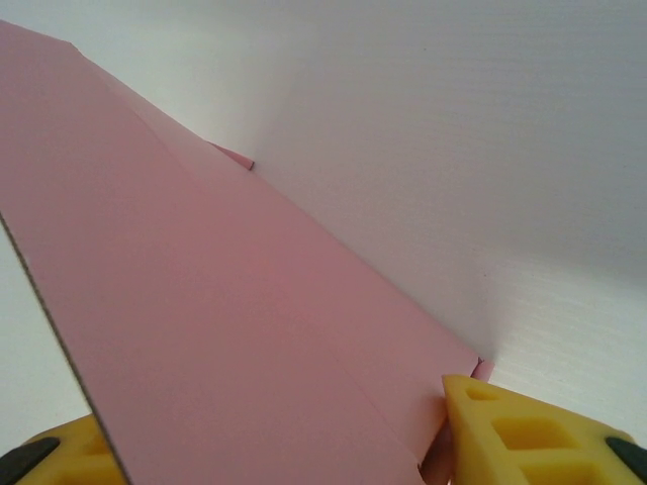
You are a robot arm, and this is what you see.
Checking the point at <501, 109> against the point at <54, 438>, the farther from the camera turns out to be the point at <501, 109>.
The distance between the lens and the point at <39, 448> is 0.061 metres.
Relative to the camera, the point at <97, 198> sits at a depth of 0.081 metres.
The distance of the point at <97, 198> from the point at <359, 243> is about 0.118 metres.
